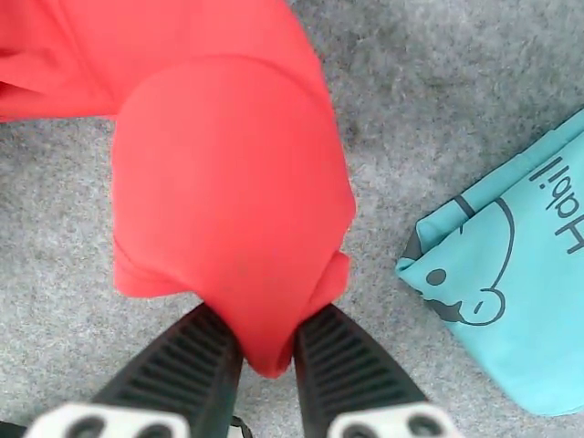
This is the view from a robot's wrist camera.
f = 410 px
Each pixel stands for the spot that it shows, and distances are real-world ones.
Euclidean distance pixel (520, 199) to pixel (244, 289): 17.7 centimeters
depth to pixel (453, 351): 27.4 centimeters
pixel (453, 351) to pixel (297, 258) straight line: 21.2 centimeters
